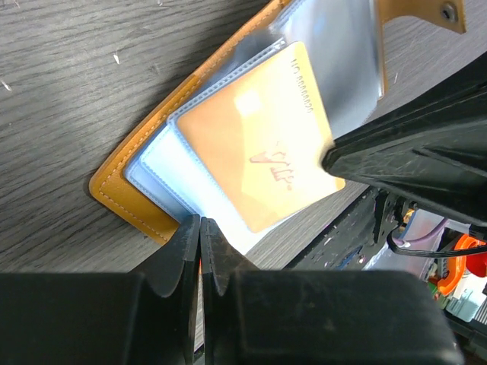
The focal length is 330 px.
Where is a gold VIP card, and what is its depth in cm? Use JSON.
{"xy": [256, 132], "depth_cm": 13.5}
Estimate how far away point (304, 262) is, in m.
0.267
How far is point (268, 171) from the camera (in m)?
0.147
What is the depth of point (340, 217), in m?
0.296
